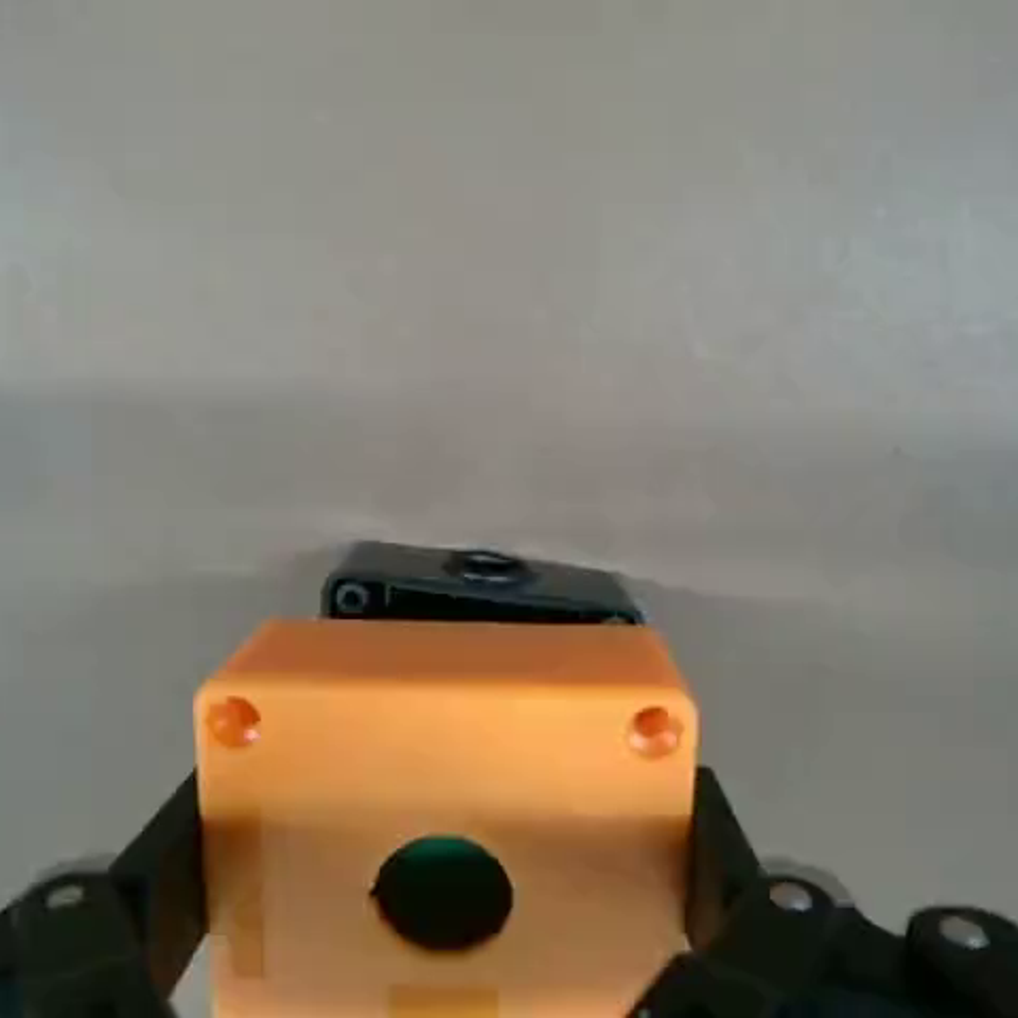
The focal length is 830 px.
Verify: width of the green button > 1 centimetre? (yes/no)
=> Yes.
The orange button box vs the black block, which is nearer the lens?
=> The orange button box is closer.
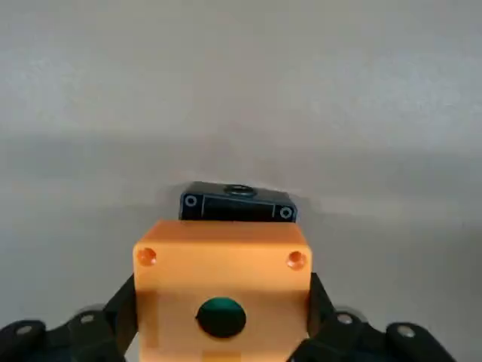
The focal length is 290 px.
The black block vs the orange button box, which is nearer the lens?
=> The orange button box is closer.
